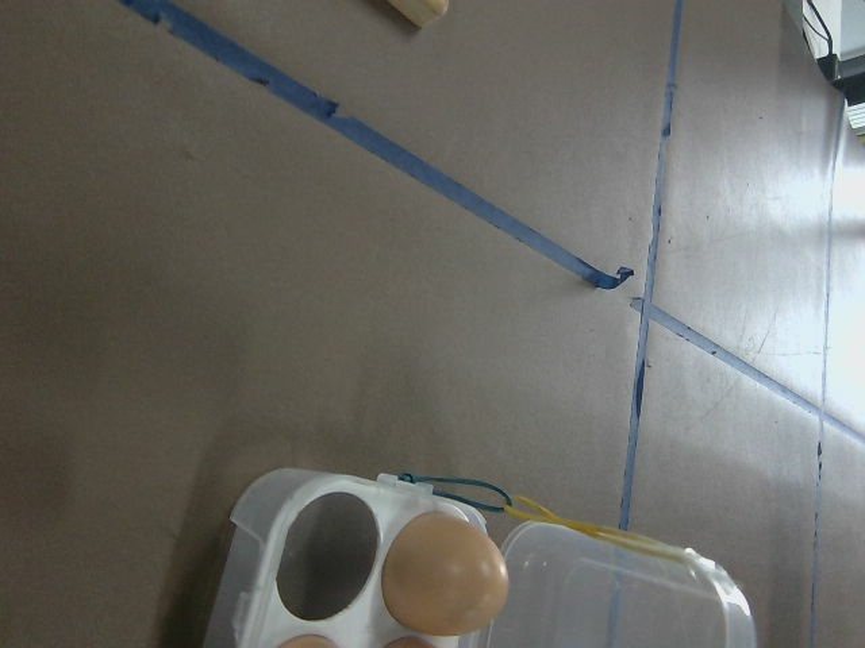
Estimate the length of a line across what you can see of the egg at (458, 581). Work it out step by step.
Physical size ≈ 4.6 cm
Opposite edges: (386, 557), (506, 597)
Apparent size = √((506 − 386)² + (597 − 557)²) = 126 px
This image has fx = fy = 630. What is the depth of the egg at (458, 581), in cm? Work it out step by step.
Depth = focal length × physical size / apparent size = 630 × 4.6 / 126 = 23.0 cm
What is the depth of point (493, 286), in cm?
32.4
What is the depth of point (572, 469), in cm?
36.7
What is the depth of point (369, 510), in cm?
22.6
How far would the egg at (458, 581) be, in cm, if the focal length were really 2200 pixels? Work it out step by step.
Depth = focal length × physical size / apparent size = 2200 × 4.6 / 126 = 80.3 cm
